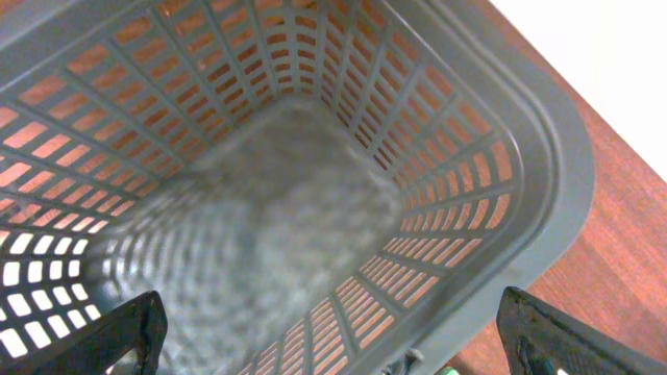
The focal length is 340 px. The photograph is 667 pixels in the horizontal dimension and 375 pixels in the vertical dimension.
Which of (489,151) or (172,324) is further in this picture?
(172,324)

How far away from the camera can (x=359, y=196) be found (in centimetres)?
42.7

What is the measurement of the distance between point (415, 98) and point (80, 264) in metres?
0.416

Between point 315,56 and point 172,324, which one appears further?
point 172,324

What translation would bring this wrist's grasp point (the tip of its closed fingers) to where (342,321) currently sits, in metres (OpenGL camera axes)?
(0.007, -0.070, -0.167)

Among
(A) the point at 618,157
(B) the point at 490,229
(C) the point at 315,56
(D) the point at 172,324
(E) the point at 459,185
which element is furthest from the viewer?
(A) the point at 618,157

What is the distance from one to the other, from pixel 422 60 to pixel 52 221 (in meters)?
0.375

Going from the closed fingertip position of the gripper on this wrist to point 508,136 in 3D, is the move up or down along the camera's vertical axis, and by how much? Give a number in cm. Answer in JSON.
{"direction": "up", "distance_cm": 6.5}

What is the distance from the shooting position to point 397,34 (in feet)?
0.774

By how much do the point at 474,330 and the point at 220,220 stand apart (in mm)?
331

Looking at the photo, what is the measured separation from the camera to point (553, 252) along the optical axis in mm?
171

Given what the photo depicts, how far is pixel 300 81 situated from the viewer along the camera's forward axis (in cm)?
42.4

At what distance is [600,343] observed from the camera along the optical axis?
65mm

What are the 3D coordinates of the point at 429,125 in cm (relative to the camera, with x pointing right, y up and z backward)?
(7.7, 5.1, -27.6)

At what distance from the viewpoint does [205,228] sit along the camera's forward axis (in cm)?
41.5

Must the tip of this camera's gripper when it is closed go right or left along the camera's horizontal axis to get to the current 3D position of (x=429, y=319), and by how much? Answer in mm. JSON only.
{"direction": "right", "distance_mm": 49}

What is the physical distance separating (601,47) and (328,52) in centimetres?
36.9

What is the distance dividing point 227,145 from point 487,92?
1.070ft

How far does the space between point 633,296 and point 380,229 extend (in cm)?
35.0

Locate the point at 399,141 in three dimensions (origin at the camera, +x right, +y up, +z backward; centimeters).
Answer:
(6.5, 4.8, -34.1)

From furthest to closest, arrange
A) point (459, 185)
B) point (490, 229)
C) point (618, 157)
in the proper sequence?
point (618, 157), point (459, 185), point (490, 229)

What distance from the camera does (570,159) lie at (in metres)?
0.179

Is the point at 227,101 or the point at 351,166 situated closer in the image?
the point at 227,101

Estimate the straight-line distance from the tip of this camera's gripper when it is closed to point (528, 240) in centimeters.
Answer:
12.9

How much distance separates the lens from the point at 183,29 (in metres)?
0.262

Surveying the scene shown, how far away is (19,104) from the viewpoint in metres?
0.221

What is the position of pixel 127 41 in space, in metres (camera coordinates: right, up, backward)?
(-0.148, 0.105, -0.238)
